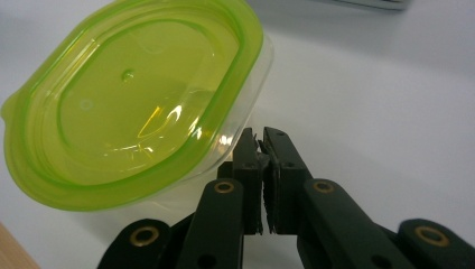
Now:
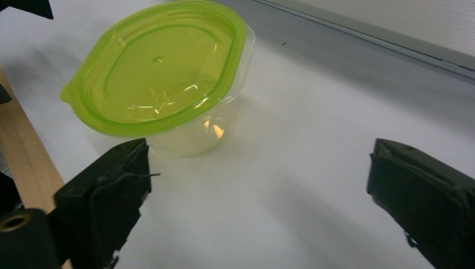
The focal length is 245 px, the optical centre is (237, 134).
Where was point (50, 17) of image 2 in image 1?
out of view
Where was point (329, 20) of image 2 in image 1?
out of view
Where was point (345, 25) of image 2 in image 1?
out of view
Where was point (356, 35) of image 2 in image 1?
out of view
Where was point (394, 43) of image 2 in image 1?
out of view
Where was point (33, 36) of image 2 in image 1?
out of view
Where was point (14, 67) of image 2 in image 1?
out of view
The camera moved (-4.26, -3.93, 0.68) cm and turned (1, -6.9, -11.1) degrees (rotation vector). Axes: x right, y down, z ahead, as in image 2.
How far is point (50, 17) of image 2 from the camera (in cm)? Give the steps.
Same point in image 1: out of view, so can't triangulate
Depth ≈ 22.4 cm
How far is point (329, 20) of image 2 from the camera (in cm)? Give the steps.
Same point in image 1: out of view, so can't triangulate
Depth ≈ 20.3 cm
